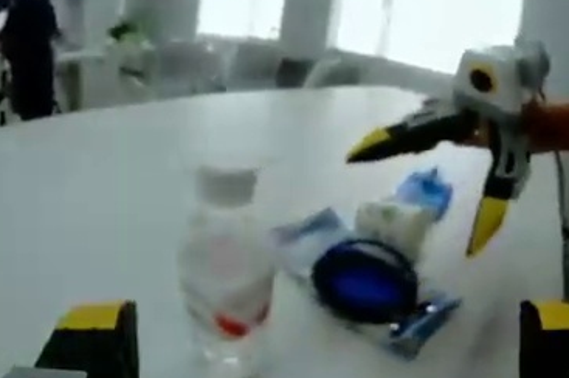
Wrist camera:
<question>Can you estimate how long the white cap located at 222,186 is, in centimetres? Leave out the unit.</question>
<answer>3.2</answer>
